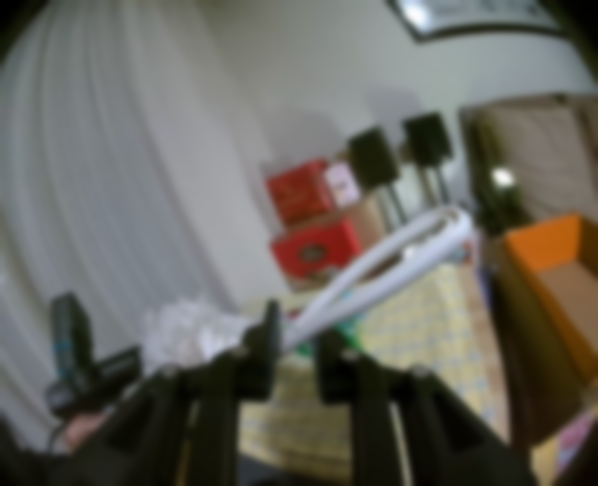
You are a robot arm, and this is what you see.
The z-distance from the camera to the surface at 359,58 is 32.2 in.
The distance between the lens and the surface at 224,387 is 2.4 in.
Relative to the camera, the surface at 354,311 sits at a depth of 3.2 in.
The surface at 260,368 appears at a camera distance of 2.9 in.
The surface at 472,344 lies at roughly 8.6 in from the camera.
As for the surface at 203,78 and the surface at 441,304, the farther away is the surface at 203,78.
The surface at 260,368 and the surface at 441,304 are 13.9 in apart.
